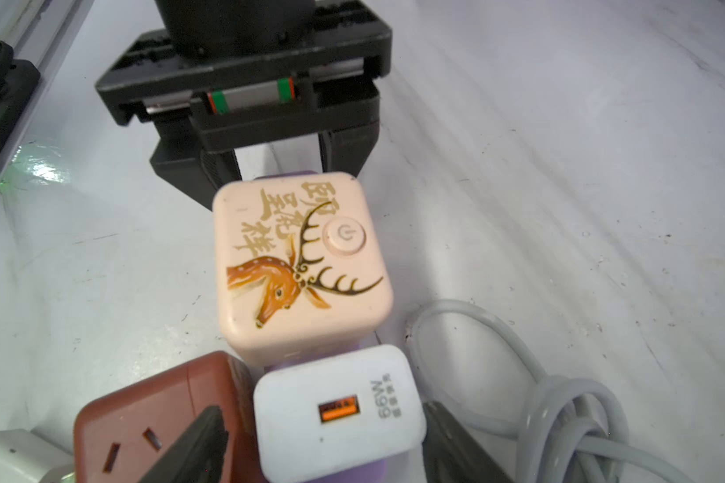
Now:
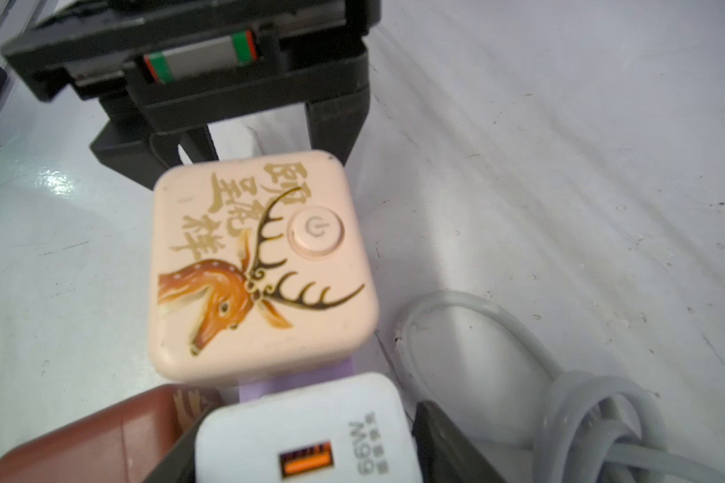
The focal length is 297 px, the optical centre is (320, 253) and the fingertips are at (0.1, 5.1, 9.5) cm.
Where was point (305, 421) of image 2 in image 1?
[336, 380]
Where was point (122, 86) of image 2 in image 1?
[181, 114]
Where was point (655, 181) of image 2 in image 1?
[615, 213]
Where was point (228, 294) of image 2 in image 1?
[281, 282]
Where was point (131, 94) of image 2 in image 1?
[193, 121]
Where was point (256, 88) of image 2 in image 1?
[292, 120]
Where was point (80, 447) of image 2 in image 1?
[155, 396]
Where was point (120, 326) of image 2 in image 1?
[146, 311]
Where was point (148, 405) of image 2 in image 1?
[208, 365]
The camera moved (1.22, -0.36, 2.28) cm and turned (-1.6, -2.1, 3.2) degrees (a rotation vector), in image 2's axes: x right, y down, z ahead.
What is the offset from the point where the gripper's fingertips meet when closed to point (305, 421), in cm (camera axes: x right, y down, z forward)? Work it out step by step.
In image 1: (336, 380)
Lens distortion: small
Without the rotation = (336, 380) rotated by (1.6, 2.1, -3.2) degrees = (353, 369)
Disparity in y = 369 - 421 = -52 px
Pixels from centre = 369 - 253 = 116 px
Depth = (focal length * move down - pixels from centre * move ahead) / disparity = (297 * (-0.36) - 116 * 2.28) / (-52) = (-106.92 - 264.48) / (-52) = -371.4 / (-52) = 7.1 cm
Right of the camera ~ -0.4 cm
Down from the camera ~ 3.8 cm
Offset = (right, down, depth) - fingertips = (-0.4, 3.8, 7.1) - (0.1, 5.1, 9.5) = (-0.5, -1.3, -2.4) cm
If I closed now, would that point be between the fingertips? no
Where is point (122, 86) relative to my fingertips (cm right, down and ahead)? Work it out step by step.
In image 1: (181, 114)
Lens distortion: small
Without the rotation = (181, 114) rotated by (1.6, 2.1, -3.2) degrees = (185, 114)
Disparity in x = 185 - 122 = 63 px
Pixels from centre = 185 - 320 = -135 px
Depth = (focal length * move right - pixels from centre * move ahead) / disparity = (297 * 1.22 - (-135) * 2.28) / 63 = (362.34 - (-307.8)) / 63 = 670.14 / 63 = 10.6 cm
Right of the camera ~ -7.1 cm
Down from the camera ~ -5.6 cm
Offset = (right, down, depth) - fingertips = (-7.1, -5.6, 10.6) - (0.1, 5.1, 9.5) = (-7.2, -10.7, 1.1) cm
If I closed now, would that point be between the fingertips? no
